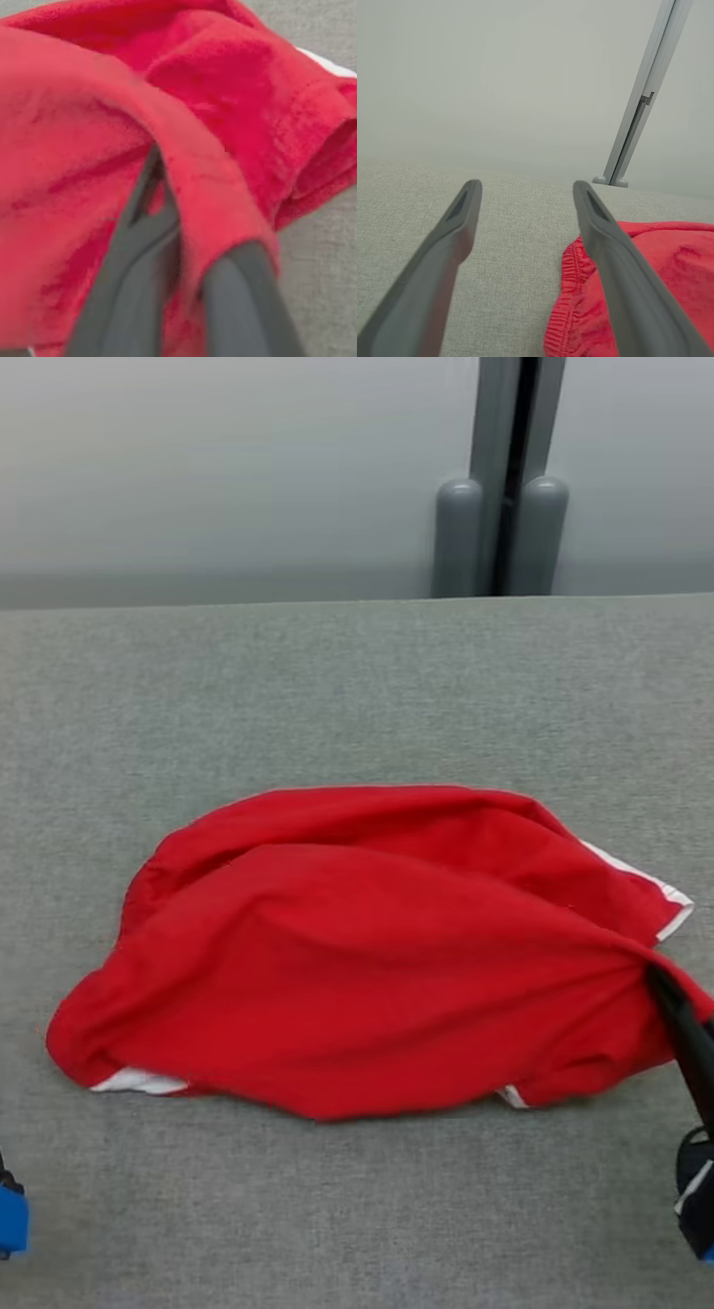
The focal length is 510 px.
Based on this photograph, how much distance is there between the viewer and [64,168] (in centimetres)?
14.6

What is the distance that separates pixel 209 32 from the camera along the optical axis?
184 millimetres

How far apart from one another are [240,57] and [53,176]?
76 mm

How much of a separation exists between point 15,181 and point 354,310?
0.360 feet

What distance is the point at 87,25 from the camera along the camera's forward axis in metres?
0.237

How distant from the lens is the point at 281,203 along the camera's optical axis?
178 mm

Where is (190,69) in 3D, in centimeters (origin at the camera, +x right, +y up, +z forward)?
(0.4, 4.0, 18.0)

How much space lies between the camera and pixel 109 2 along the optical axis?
0.231 meters

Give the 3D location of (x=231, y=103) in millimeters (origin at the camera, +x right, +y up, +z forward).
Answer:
(19, 28, 179)

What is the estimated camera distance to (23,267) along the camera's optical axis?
158 millimetres

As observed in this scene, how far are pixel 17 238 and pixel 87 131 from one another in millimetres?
45

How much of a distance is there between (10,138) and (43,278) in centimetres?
4.4

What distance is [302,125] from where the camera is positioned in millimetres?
161

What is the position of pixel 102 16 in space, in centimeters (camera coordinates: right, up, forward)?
(-3.7, 7.8, 23.4)

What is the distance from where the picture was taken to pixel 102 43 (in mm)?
238

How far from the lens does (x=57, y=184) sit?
15.0 cm

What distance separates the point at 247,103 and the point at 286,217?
4.2 cm
